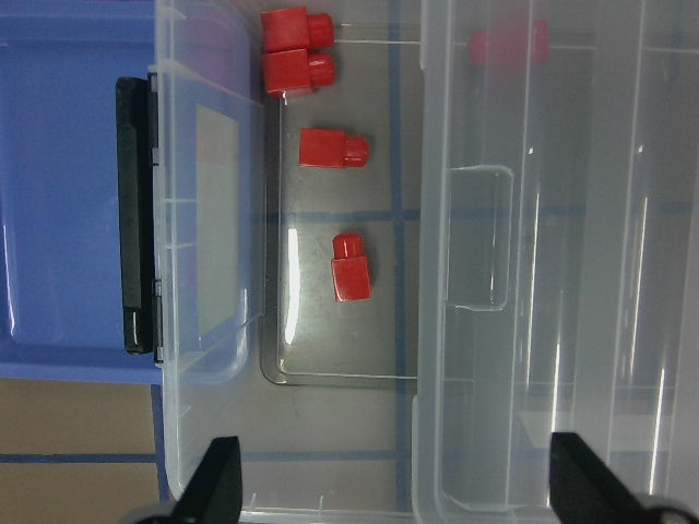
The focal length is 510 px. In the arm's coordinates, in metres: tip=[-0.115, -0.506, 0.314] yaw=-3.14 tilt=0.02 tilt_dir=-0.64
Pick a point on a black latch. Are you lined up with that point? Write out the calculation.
Black latch: at (137, 93)
Spot straight below the gripper: (373, 290)
Offset right in the picture ~ -0.146 m
Offset up in the picture ~ 0.149 m
Picture right, in the arm's axes = (cos(yaw), sin(yaw)) = (cos(-3.14), sin(-3.14)) = (-1.000, -0.002)
Picture up, in the arm's axes = (-sin(yaw), cos(yaw)) = (0.002, -1.000)
Move = offset right * picture right + offset up * picture up = -0.146 * (-1.000, -0.002) + 0.149 * (0.002, -1.000) = (0.146, -0.149) m
Goal = tip + move = (-0.115, -0.506) + (0.146, -0.149) = (0.031, -0.655) m
Length of the move = sqrt(0.146**2 + (-0.149)**2) = 0.209 m
Lined up (within 0.02 m)? 0.209 >= 0.02, so no
